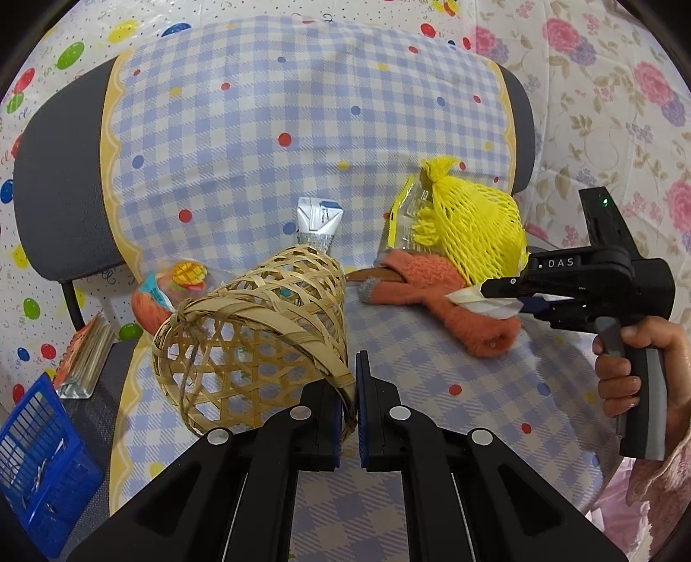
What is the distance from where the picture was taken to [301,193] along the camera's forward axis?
10.48 inches

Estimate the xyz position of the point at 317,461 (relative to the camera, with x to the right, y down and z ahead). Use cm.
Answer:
(-0.9, 4.7, 6.4)

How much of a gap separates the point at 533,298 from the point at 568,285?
61 millimetres

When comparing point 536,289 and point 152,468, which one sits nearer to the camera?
point 152,468

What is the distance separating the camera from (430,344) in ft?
0.700

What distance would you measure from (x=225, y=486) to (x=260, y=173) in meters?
0.258

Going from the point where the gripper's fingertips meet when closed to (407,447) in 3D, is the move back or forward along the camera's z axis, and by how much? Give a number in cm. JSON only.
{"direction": "back", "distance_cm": 6.6}

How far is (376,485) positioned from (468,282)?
0.740 feet

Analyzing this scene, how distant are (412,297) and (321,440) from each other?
0.195m

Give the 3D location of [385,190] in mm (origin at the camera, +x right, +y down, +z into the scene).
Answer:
(46, -128, 310)

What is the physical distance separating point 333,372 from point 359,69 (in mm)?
319

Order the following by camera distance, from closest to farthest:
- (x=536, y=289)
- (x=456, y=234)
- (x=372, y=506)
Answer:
(x=372, y=506), (x=536, y=289), (x=456, y=234)

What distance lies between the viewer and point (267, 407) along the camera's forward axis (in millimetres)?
150

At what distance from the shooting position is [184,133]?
0.189 metres

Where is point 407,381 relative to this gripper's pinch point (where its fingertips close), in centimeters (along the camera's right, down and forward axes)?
(4.4, 2.9, 5.5)

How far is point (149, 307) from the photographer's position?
208mm

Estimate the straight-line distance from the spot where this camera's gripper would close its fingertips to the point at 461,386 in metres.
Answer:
0.102

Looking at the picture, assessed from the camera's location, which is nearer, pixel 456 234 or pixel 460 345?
pixel 460 345

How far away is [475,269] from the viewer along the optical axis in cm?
27.4

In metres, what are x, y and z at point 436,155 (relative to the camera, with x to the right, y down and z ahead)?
(0.118, -0.184, 0.306)

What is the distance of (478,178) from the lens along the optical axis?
0.344m

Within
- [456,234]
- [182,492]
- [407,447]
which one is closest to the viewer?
[182,492]

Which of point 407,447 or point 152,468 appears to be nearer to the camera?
point 407,447

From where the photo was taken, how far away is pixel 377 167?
287mm

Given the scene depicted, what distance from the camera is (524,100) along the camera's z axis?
31.1cm

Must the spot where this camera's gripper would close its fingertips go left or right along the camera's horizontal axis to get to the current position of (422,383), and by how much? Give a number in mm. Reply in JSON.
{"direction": "right", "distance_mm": 55}

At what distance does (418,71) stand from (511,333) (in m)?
0.337
